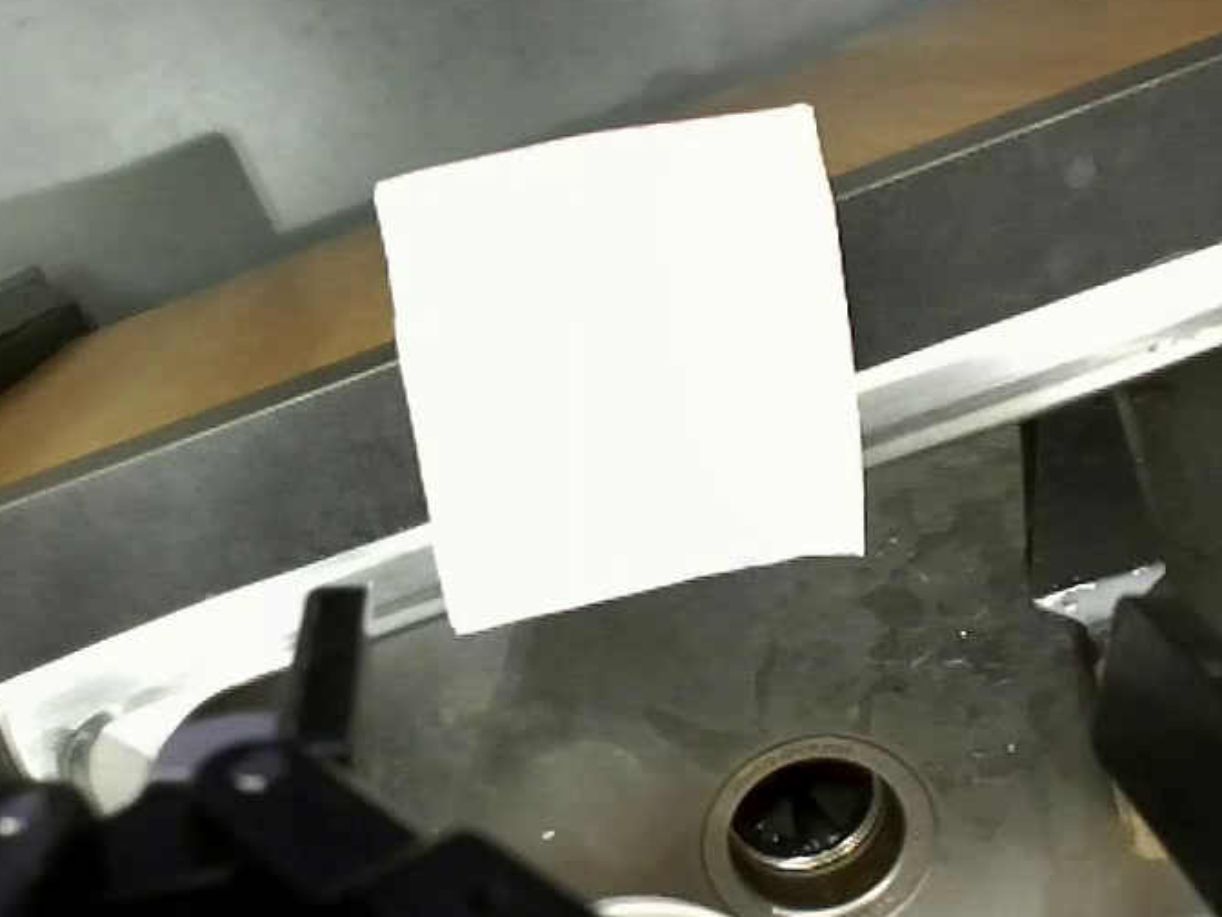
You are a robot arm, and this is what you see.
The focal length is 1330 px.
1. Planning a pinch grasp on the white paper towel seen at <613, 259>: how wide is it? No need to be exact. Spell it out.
one hundred forty-two millimetres
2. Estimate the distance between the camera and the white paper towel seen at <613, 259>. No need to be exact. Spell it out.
four hundred twenty-five millimetres
